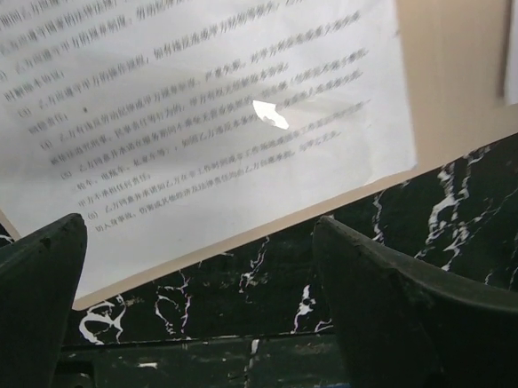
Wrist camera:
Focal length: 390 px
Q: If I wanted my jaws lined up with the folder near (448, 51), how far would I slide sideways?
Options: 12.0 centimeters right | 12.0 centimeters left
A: 12.0 centimeters right
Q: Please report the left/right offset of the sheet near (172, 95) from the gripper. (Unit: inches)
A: 0.5 inches left
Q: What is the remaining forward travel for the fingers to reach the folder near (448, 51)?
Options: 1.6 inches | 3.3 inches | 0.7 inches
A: 3.3 inches
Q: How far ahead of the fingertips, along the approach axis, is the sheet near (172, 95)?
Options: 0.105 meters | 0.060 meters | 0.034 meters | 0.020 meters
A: 0.060 meters
